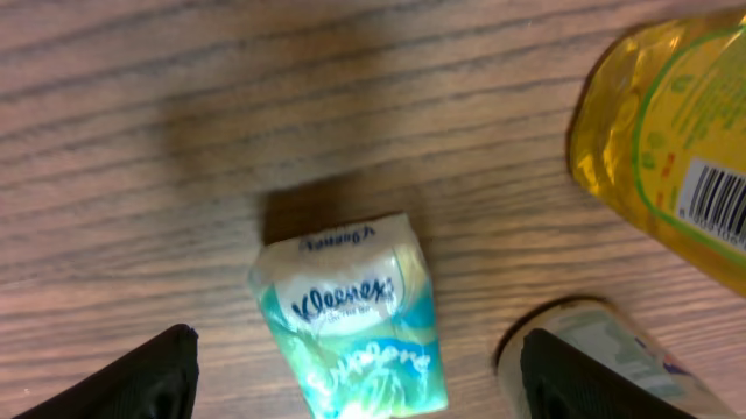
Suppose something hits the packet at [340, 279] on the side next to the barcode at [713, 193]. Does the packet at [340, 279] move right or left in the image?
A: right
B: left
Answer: B
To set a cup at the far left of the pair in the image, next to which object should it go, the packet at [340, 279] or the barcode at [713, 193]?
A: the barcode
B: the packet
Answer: B
